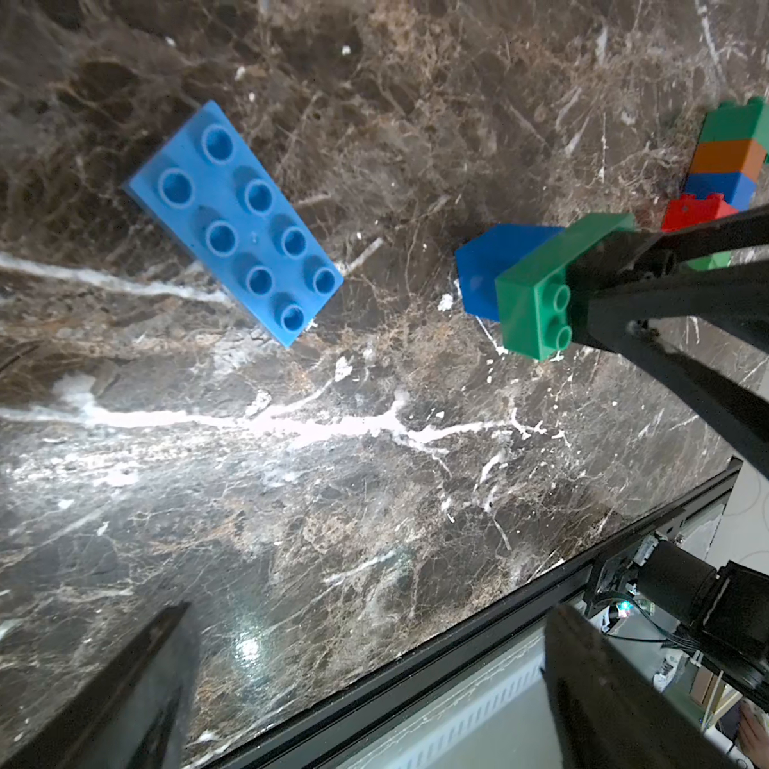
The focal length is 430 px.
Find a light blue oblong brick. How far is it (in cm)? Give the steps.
Position in the image: (232, 223)
Opposite edges: (206, 266), (280, 191)
Size in the image = sqrt((280 - 206)^2 + (266 - 191)^2) = 105 px
Actual size: about 3.0 cm
Distance = focal length * actual size / size in the image = 430 * 3.0 / 105 = 12.3 cm
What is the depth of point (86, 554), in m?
0.152
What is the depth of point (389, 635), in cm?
27.1
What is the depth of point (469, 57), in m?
0.179
